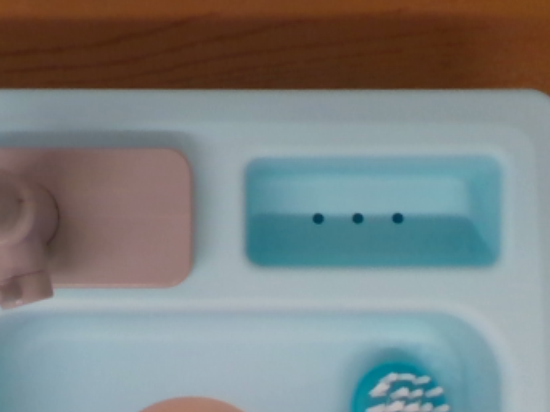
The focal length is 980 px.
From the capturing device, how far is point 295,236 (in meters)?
0.402

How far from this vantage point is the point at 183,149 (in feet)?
1.178

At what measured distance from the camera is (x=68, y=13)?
46.0 centimetres

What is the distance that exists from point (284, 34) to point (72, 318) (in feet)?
0.546

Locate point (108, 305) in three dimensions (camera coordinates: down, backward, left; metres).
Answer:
(0.036, -0.353, 0.061)

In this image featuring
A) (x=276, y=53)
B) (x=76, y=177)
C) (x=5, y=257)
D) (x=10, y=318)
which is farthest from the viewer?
(x=276, y=53)

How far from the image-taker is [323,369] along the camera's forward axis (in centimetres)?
41.5

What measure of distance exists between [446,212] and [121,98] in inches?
5.53

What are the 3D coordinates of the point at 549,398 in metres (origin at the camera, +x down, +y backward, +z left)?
(0.070, -0.363, -0.098)

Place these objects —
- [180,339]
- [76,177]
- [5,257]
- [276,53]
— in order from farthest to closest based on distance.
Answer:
[276,53] > [180,339] > [76,177] > [5,257]

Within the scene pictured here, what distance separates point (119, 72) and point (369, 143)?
0.150 metres

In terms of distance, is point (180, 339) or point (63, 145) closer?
point (63, 145)

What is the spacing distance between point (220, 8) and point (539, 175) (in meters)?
0.175

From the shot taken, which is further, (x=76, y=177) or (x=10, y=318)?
(x=10, y=318)

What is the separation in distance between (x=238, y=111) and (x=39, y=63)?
0.461 ft

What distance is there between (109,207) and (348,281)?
0.299 feet

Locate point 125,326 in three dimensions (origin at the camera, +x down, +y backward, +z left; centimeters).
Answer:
(5.1, -41.2, 6.3)

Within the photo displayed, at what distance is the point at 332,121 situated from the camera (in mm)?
365

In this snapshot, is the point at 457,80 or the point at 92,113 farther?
the point at 457,80

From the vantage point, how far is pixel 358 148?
0.365 m

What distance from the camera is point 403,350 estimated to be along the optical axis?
1.365ft

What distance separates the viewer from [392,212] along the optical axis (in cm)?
40.5

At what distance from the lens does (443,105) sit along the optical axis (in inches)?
14.48
